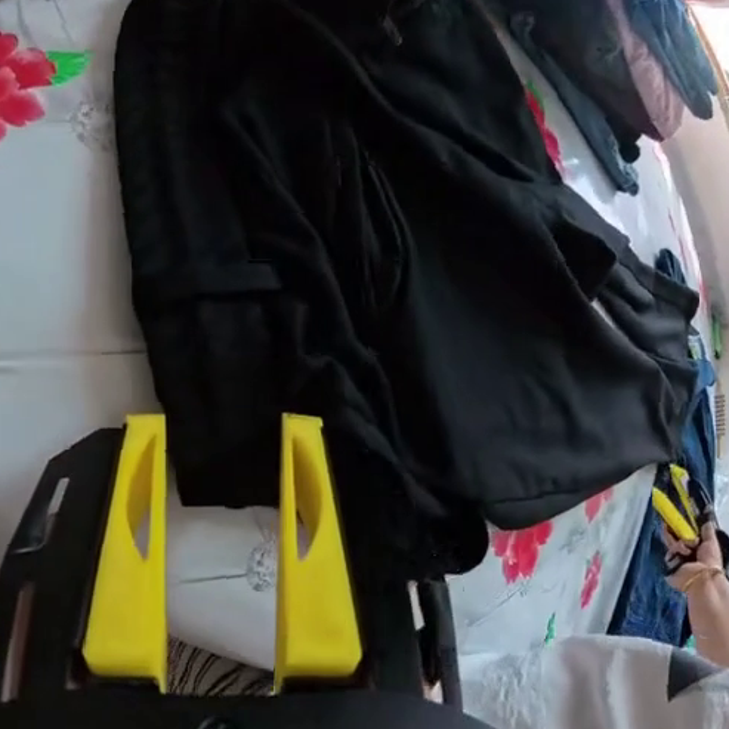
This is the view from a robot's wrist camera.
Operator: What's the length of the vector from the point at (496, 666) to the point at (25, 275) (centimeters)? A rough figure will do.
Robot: 51 cm or so.
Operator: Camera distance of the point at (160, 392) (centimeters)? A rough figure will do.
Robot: Somewhere near 17 cm.
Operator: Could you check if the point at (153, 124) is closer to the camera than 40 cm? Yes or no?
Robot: yes
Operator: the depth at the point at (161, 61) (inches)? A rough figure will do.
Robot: It's roughly 7 in from the lens.
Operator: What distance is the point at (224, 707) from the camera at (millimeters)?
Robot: It's about 42 mm away.
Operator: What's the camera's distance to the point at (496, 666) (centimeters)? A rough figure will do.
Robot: That's 36 cm.
